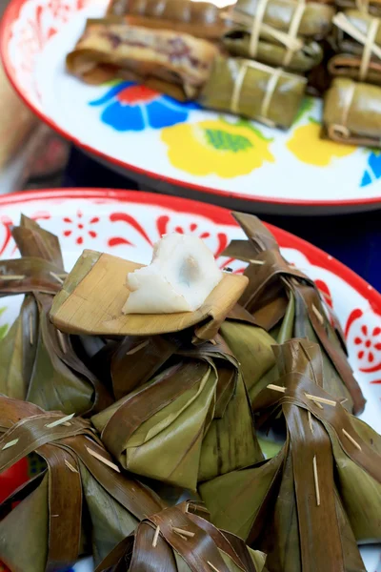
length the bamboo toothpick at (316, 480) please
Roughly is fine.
2 centimetres

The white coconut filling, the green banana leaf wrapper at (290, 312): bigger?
the green banana leaf wrapper

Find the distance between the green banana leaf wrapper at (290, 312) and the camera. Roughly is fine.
43 centimetres

